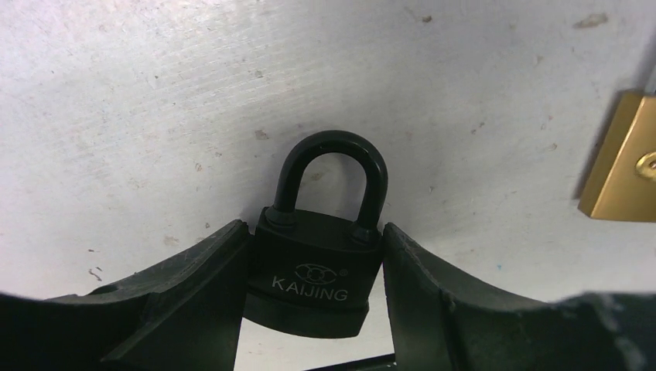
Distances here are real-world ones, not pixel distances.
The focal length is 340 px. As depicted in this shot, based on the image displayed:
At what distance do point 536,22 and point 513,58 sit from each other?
1.2 cm

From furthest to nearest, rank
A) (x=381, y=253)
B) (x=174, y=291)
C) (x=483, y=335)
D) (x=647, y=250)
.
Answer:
(x=647, y=250)
(x=381, y=253)
(x=174, y=291)
(x=483, y=335)

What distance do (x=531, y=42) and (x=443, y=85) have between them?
3.2 cm

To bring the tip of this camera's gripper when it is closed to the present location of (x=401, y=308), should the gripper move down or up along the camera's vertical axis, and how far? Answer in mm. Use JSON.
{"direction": "down", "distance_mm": 20}

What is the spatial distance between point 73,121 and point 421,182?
14.2 cm

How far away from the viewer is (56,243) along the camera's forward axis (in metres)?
0.158

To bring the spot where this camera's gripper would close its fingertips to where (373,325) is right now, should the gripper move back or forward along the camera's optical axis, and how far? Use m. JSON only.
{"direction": "forward", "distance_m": 0.039}

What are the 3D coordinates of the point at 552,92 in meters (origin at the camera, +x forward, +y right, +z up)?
(0.124, 0.085, 0.037)

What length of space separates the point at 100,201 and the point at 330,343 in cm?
14.2

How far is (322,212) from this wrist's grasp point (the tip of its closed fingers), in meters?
0.007

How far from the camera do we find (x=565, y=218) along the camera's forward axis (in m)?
0.153

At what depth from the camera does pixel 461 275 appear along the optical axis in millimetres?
87

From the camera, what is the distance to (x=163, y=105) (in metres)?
0.125

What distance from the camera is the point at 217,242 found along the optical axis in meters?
0.113

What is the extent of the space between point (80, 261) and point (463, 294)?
0.582ft

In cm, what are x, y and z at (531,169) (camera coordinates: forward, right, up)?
(14.1, 8.7, 0.8)

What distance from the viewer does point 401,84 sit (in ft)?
0.401

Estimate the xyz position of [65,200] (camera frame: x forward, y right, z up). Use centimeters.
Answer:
(14.6, -11.5, -0.5)

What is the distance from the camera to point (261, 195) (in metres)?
0.146

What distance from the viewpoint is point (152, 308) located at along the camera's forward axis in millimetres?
65

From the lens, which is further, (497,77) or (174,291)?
(497,77)

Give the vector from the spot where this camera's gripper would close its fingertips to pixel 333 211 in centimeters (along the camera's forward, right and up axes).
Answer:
(0.0, 0.8, 0.7)

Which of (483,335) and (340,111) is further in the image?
(340,111)

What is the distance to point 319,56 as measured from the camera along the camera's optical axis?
11.7cm

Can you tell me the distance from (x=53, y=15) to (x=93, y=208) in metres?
0.077

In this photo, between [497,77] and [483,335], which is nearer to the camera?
[483,335]

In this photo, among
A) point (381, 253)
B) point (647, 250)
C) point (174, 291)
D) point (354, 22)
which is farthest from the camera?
point (647, 250)
